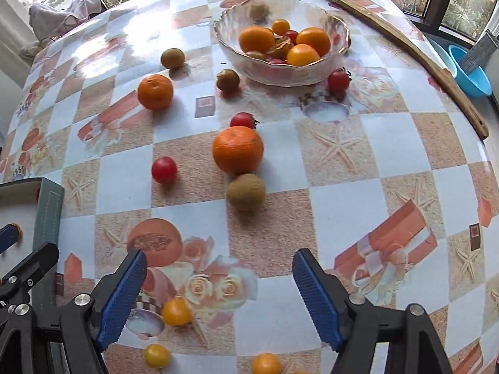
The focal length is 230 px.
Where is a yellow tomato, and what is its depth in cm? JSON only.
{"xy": [177, 310], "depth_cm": 15.1}
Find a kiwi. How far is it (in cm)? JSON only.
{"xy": [245, 191], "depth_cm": 15.7}
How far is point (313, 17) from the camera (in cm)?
18.2
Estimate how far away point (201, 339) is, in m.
0.155
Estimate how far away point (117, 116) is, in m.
0.237
